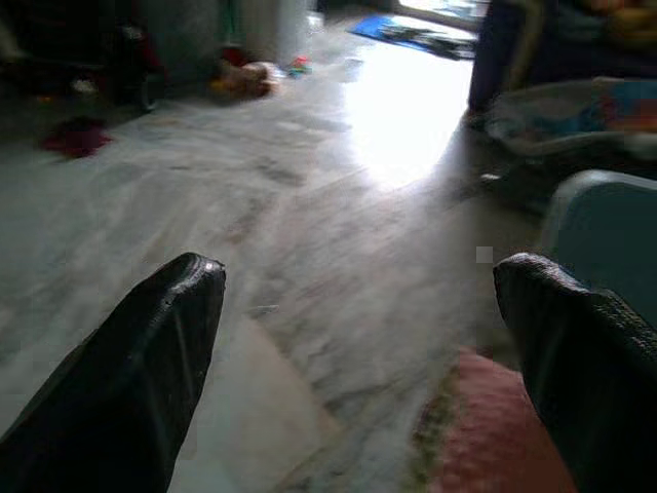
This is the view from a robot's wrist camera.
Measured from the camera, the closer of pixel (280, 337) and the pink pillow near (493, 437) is the pink pillow near (493, 437).
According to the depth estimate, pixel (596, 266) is 15.2 in from the camera.
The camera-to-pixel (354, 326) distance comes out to 37.3 in.
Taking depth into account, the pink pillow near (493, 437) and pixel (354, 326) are 22.4 in apart.
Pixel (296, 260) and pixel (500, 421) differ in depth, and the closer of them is pixel (500, 421).
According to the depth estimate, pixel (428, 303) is 39.7 in from the camera.
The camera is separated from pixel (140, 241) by 42.0 in.
